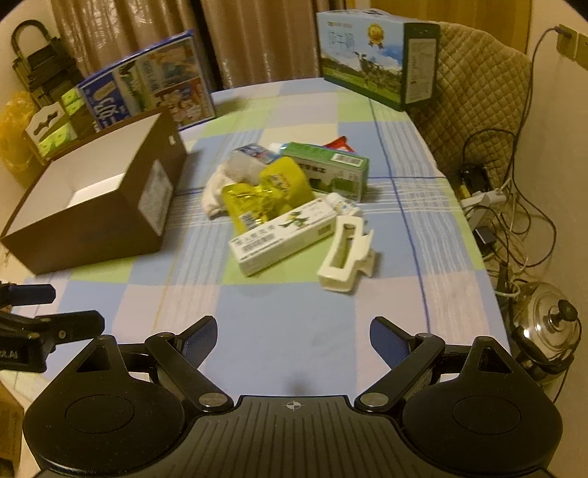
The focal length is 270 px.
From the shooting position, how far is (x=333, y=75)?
1.979ft

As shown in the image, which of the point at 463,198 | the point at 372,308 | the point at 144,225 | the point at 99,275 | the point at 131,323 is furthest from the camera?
the point at 463,198

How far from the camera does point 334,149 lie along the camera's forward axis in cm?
38.6

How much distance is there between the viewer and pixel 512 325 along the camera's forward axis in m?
0.372

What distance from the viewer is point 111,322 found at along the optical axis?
0.974 feet

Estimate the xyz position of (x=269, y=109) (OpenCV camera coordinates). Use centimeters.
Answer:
(-5.6, -33.4, 57.0)

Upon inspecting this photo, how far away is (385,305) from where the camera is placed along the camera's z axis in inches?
10.67

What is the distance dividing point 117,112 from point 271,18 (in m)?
1.200

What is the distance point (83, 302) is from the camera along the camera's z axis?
32.1 cm

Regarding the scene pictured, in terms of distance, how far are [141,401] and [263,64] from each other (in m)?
1.734

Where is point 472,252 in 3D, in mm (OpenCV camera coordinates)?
(222, -3, 291)

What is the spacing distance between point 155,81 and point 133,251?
389 mm

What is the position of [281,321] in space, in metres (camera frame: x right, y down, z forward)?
(-0.012, 0.069, 0.276)

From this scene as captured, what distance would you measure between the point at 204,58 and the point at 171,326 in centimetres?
166.5

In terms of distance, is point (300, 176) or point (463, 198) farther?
point (463, 198)

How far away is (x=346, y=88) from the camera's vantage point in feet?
1.956

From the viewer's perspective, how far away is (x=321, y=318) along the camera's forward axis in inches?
10.75

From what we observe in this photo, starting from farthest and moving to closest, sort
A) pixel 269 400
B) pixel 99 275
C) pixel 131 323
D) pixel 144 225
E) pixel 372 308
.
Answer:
pixel 99 275, pixel 144 225, pixel 131 323, pixel 372 308, pixel 269 400

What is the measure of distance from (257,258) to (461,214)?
280 millimetres

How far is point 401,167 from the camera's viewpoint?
0.393m

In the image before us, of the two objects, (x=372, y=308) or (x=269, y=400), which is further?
(x=372, y=308)

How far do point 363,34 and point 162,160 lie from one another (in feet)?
1.569

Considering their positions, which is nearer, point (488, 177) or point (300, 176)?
point (300, 176)
